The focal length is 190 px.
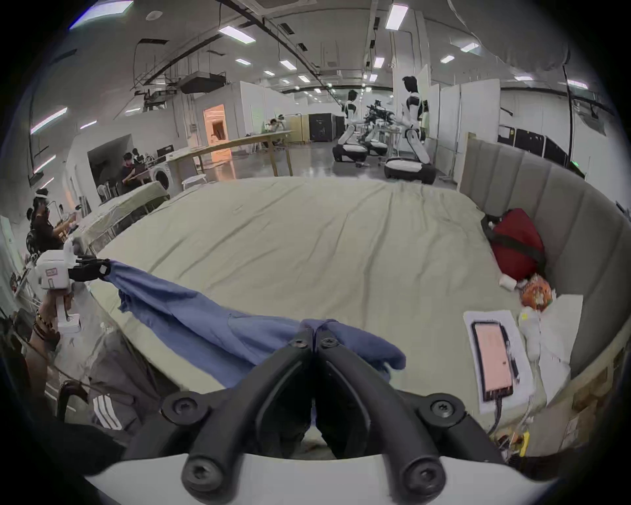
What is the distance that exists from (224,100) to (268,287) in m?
7.921

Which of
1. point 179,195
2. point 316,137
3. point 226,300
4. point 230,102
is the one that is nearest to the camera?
point 226,300

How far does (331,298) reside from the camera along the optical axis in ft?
1.155

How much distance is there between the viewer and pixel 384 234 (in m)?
0.518

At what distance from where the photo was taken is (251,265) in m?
0.441

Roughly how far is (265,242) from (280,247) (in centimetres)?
5.4

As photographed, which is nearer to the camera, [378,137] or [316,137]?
[378,137]

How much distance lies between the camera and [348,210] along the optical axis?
2.157 ft

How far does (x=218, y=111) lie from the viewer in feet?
16.900

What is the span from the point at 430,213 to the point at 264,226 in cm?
61.3

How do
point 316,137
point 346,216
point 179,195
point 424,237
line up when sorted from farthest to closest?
point 316,137
point 179,195
point 346,216
point 424,237

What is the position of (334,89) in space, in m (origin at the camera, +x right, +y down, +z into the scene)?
(0.742, -6.445, 5.513)

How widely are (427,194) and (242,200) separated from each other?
90.2cm

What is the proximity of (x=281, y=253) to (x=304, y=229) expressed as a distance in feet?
0.427

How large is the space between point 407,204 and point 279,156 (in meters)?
5.406

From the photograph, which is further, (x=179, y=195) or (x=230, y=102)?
(x=230, y=102)

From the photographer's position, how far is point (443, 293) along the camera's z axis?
1.090 feet

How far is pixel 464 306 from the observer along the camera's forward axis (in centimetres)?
29.7

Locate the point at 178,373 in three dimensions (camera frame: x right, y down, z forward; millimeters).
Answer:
(-235, 207, 216)

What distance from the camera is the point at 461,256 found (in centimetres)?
41.6

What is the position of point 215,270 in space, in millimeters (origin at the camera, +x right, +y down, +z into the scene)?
(-253, 46, 428)

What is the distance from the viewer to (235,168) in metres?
4.425

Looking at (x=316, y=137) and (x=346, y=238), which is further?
(x=316, y=137)
